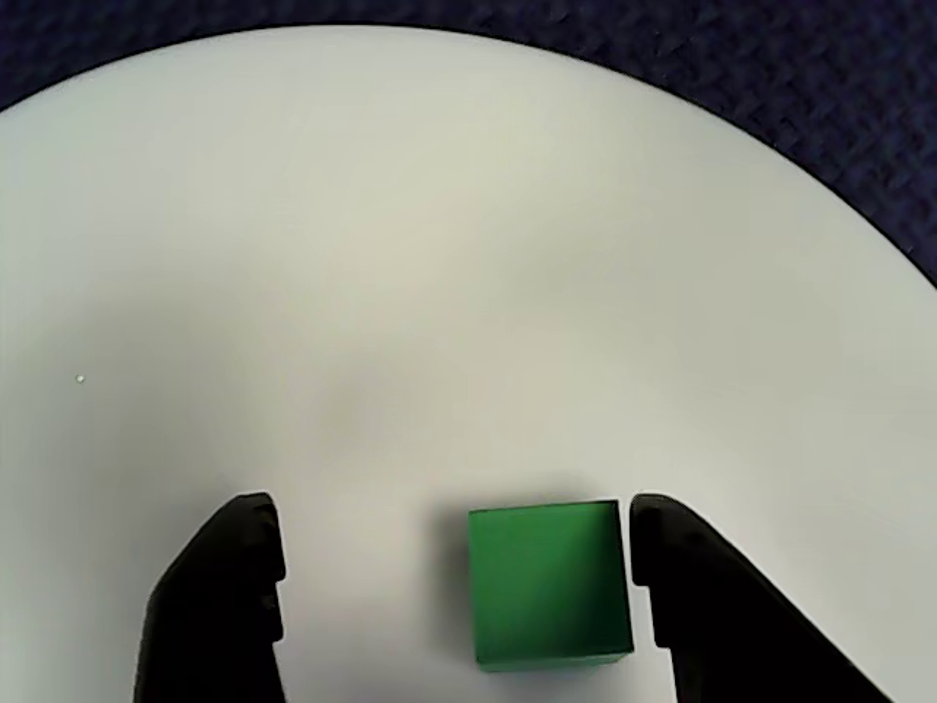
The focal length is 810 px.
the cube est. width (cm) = 2.1
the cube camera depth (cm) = 10.7
